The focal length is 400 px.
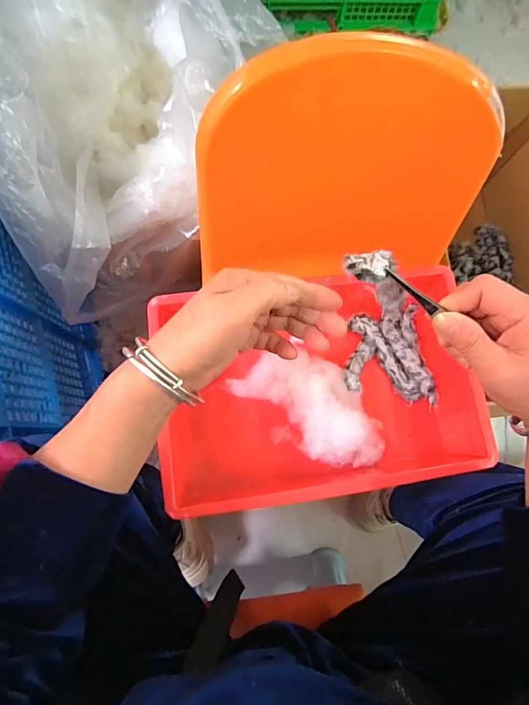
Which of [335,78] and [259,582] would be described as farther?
[259,582]

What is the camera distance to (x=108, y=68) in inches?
25.30

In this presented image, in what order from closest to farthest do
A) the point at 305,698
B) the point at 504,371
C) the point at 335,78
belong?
1. the point at 504,371
2. the point at 305,698
3. the point at 335,78

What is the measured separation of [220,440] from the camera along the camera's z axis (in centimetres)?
50.9

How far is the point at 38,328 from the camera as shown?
635mm

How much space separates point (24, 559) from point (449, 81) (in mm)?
470

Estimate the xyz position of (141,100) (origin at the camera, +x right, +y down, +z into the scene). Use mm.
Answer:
(-202, -417, 709)

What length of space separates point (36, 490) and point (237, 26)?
2.115 feet

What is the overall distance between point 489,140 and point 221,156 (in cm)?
24.2

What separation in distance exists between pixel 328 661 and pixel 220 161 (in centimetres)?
50.5

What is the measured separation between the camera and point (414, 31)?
969 millimetres

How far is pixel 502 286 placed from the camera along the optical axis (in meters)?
0.274

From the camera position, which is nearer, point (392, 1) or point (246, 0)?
point (246, 0)

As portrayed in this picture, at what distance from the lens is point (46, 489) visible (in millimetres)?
255

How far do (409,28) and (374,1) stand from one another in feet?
0.345

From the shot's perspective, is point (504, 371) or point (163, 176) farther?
point (163, 176)

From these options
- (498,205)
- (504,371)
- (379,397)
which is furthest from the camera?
(498,205)

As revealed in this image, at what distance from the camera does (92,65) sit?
62.8 cm

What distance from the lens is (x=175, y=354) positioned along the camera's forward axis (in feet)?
0.886

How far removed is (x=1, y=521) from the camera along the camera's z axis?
0.254 m

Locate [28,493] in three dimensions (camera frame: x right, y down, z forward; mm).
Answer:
(-146, 89, 256)

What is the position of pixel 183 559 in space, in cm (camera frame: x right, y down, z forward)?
(-13.3, 34.7, 66.3)

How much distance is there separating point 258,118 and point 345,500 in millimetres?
698
